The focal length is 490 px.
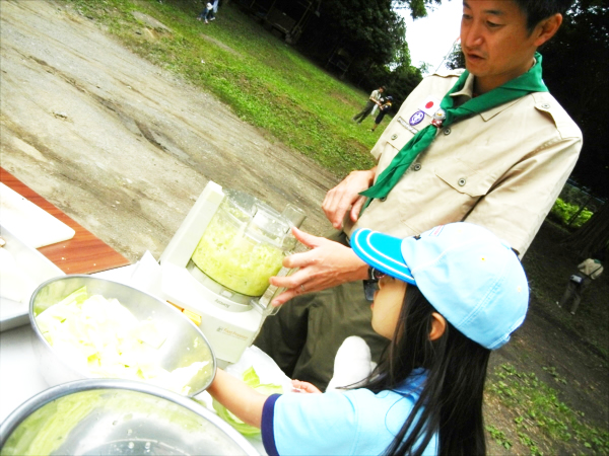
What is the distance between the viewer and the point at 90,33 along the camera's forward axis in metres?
9.14

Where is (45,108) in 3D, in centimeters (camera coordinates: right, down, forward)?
(-265, -122, 503)

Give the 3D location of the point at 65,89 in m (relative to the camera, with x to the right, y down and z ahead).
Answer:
(-2.83, -1.64, 5.82)

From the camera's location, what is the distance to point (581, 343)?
8945mm

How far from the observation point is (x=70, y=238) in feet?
5.14

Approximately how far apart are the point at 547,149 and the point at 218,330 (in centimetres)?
130

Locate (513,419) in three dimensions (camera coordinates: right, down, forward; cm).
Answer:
(223, 205, 526)

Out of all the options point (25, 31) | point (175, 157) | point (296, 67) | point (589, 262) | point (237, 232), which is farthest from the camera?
point (296, 67)

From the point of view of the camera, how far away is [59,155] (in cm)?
430

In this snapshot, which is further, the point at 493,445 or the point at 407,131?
the point at 493,445

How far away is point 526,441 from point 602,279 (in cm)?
1134

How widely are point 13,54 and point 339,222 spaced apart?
19.1ft

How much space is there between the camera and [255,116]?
9836mm

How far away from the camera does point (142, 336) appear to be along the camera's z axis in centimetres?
119

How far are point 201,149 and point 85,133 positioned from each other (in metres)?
1.77

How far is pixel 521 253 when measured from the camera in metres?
1.74

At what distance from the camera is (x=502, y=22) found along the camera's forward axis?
164 cm

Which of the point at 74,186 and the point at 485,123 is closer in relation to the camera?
the point at 485,123

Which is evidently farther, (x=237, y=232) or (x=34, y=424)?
(x=237, y=232)

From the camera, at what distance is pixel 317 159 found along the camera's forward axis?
998 cm

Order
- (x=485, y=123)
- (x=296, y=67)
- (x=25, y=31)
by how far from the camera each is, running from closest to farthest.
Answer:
(x=485, y=123) < (x=25, y=31) < (x=296, y=67)

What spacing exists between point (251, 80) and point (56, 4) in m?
4.42

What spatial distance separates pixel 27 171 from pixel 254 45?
16.4m
